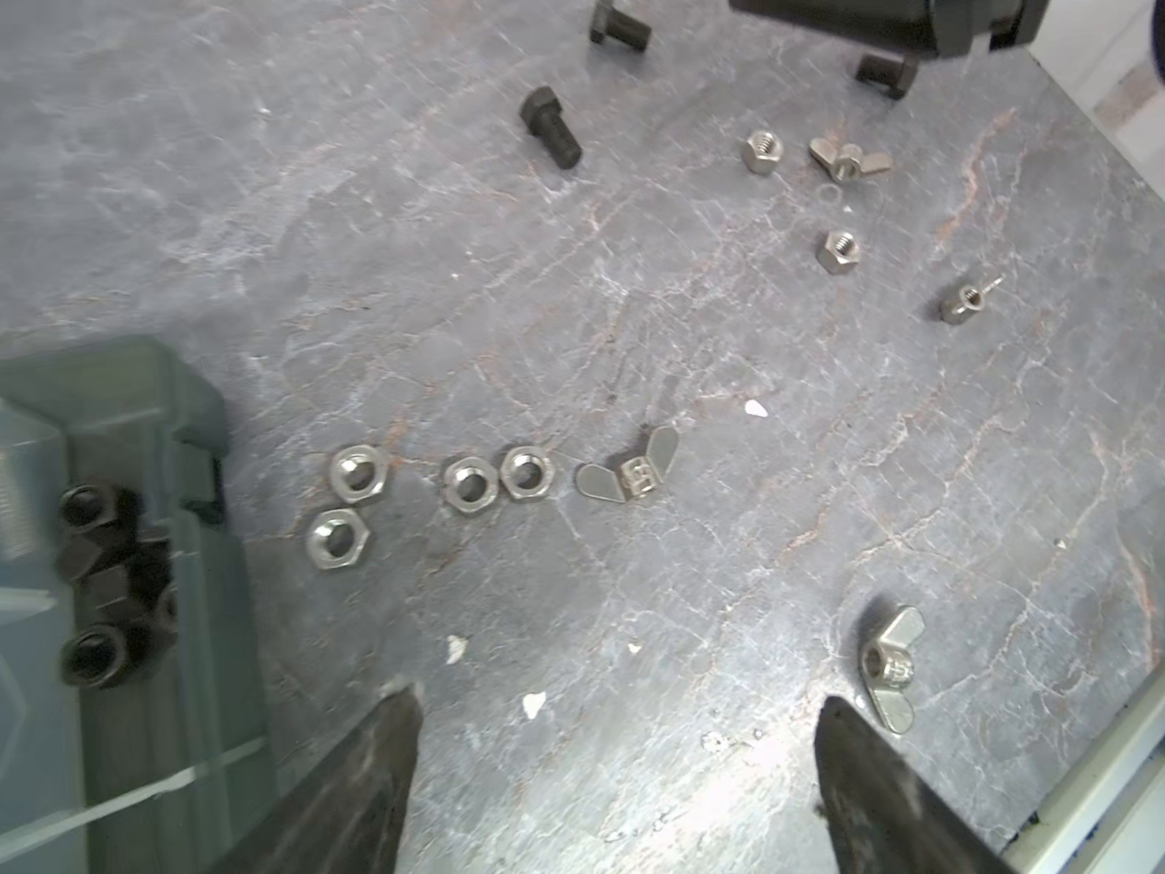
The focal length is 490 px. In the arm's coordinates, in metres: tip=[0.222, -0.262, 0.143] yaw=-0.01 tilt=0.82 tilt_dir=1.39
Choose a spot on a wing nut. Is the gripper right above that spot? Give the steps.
Wing nut: at (628, 476)
Spot straight below the gripper: (557, 665)
Gap right in the image ~ 0.032 m
Gap up in the image ~ 0.079 m
Image right, in the arm's axes = (cos(yaw), sin(yaw)) = (cos(-0.01), sin(-0.01)) = (1.000, -0.010)
Image up, in the arm's axes = (-sin(yaw), cos(yaw)) = (0.010, 1.000)
Move = gap right * image right + gap up * image up = 0.032 * (1.000, -0.010) + 0.079 * (0.010, 1.000) = (0.033, 0.079) m
New position = tip + move = (0.222, -0.262) + (0.033, 0.079) = (0.255, -0.183) m
Length of the move = sqrt(0.033**2 + 0.079**2) = 0.086 m
Lined up (within 0.02 m)? 0.086 >= 0.02, so no
